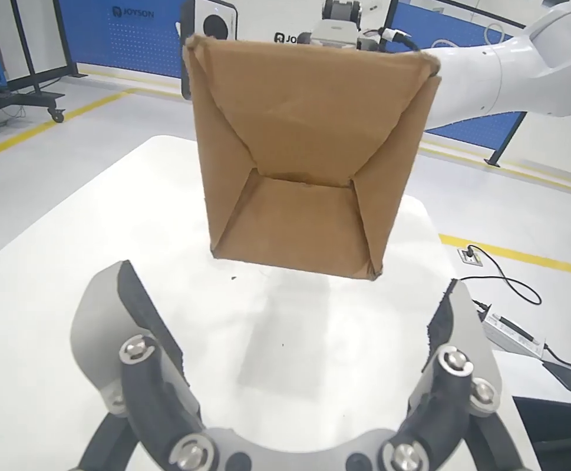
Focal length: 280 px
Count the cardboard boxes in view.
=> One
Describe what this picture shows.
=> An open brown cardboard box is seen above a white table in front of an open two-fingered gripper, with a white robot arm, blue panels and yellow floor lines in the background.
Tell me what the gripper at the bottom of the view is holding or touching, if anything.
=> Nothing
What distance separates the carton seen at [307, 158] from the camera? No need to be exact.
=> approx. 11 centimeters
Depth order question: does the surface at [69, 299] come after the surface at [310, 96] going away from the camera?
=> yes
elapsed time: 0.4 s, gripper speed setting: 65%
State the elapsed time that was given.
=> The elapsed time is 0.4 s.
